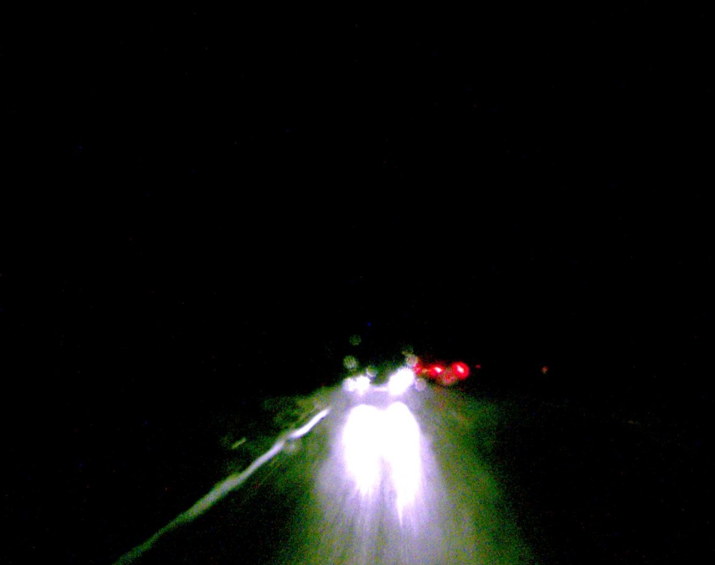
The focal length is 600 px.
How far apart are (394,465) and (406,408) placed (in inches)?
450

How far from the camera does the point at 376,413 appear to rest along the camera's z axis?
1854 centimetres

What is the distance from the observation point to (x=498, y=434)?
12361 mm

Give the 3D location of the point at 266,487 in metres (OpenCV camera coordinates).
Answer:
(-1.27, 2.84, 8.06)

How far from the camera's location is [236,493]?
773 cm

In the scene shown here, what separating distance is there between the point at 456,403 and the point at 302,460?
12.4m

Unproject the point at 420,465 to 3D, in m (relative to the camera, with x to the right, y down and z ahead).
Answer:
(1.00, 2.89, 9.13)

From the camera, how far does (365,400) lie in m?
24.3

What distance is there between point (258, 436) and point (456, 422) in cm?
555

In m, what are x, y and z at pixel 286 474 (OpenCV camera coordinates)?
(-1.10, 2.96, 9.00)

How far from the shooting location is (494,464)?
29.1ft

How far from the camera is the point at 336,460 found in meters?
10.1

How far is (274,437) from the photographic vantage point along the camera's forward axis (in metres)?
12.3

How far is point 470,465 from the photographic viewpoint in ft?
29.2

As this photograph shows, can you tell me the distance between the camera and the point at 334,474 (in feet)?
28.5

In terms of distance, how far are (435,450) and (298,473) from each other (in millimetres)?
2832
